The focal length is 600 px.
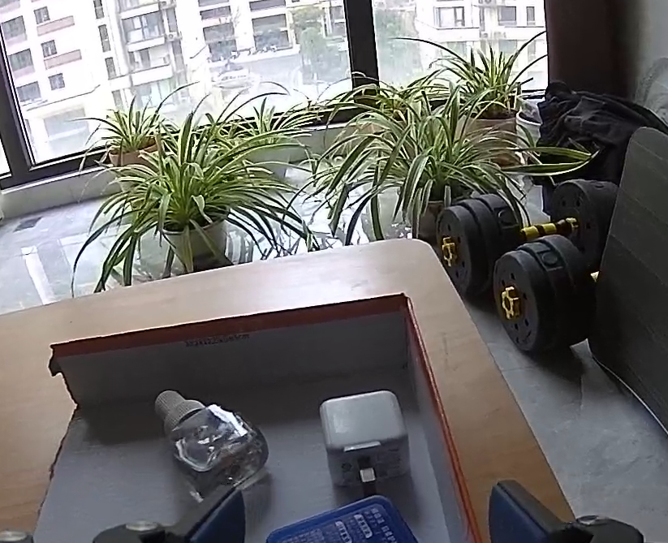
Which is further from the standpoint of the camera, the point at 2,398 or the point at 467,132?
the point at 467,132

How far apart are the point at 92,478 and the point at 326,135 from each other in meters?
1.590

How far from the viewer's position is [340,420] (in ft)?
0.962

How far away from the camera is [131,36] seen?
1.754 metres

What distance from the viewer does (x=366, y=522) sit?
0.231 m

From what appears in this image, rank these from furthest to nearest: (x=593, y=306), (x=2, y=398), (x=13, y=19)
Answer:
(x=13, y=19)
(x=593, y=306)
(x=2, y=398)

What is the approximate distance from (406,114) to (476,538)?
47.93 inches

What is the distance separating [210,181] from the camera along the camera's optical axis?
4.135ft

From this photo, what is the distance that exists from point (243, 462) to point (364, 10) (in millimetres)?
1723

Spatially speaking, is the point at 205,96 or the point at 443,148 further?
the point at 205,96

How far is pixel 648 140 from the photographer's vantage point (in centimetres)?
74.9

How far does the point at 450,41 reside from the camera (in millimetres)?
1820

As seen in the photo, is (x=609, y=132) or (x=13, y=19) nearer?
(x=609, y=132)

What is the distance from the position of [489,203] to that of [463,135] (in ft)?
0.951

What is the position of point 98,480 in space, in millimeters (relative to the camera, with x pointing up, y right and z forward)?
(-114, -135, 310)

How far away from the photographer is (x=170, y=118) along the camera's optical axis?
1847 mm

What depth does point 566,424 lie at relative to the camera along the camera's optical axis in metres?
0.807

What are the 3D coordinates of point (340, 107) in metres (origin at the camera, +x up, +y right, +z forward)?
(0.501, 0.016, 1.808)

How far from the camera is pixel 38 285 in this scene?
4.677 feet

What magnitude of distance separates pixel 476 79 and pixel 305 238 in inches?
29.67

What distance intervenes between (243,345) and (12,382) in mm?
203

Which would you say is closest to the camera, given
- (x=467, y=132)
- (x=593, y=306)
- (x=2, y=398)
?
(x=2, y=398)

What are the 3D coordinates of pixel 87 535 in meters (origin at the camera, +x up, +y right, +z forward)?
(-0.133, -0.131, 0.276)
